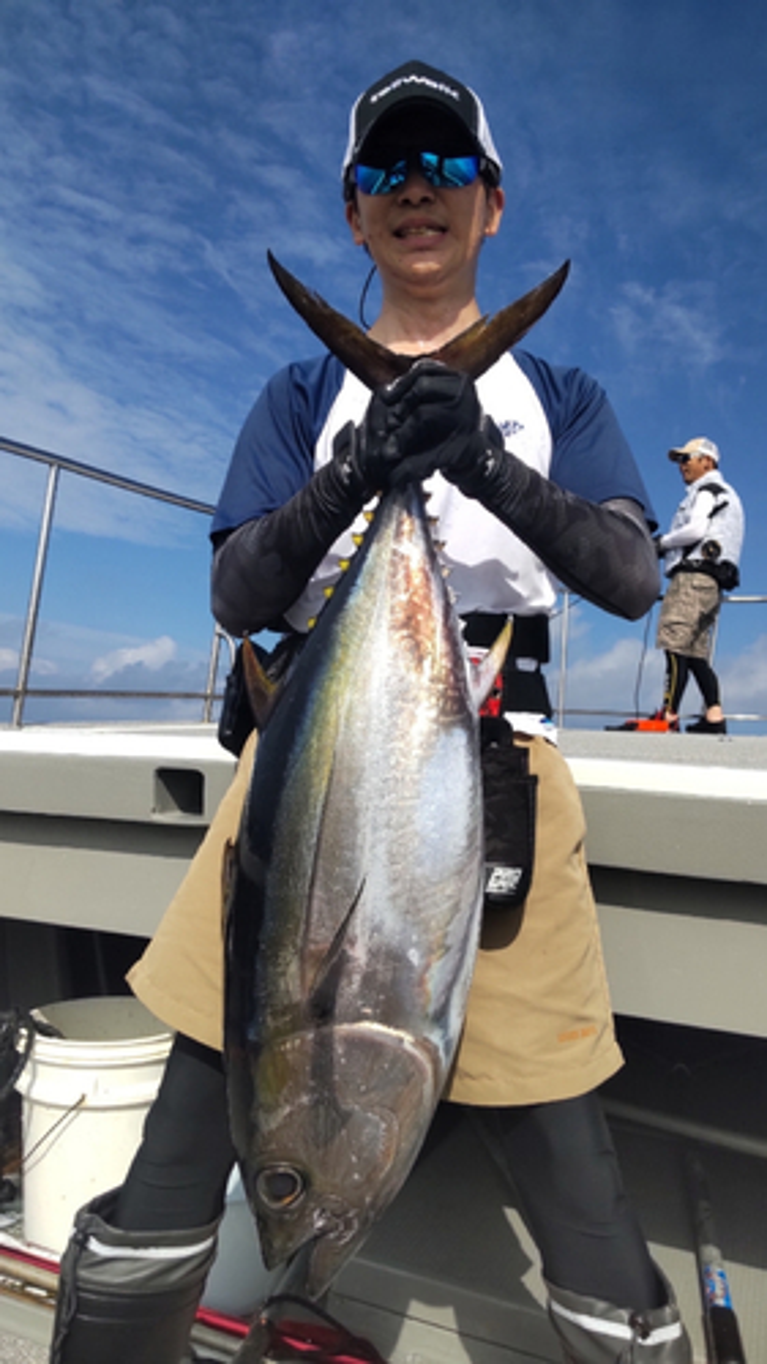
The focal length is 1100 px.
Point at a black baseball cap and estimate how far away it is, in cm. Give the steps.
Location: (418, 96)
Edges: (353, 110), (484, 113)
Span in the image = sqrt((484 - 353)**2 + (113 - 110)**2) = 131 px
Real span ~ 15.8 cm
Distance = focal length * real span / span in the image = 1100 * 15.8 / 131 = 132.7 cm
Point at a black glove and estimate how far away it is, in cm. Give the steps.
Location: (418, 432)
Edges: (339, 462), (481, 410)
Span in the image = sqrt((481 - 339)**2 + (462 - 410)**2) = 151 px
Real span ~ 15.2 cm
Distance = focal length * real span / span in the image = 1100 * 15.2 / 151 = 110.7 cm
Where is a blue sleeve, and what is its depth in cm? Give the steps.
Location: (277, 443)
Edges: (214, 538), (328, 356)
Span in the image = sqrt((328 - 214)**2 + (538 - 356)**2) = 215 px
Real span ~ 27.8 cm
Distance = focal length * real span / span in the image = 1100 * 27.8 / 215 = 142.2 cm
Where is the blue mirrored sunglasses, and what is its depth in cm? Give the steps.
Location: (424, 167)
Edges: (356, 178), (481, 167)
Span in the image = sqrt((481 - 356)**2 + (178 - 167)**2) = 125 px
Real span ~ 15.5 cm
Distance = focal length * real span / span in the image = 1100 * 15.5 / 125 = 136.4 cm
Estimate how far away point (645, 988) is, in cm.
148.8
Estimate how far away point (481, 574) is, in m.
1.358
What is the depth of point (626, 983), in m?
1.501
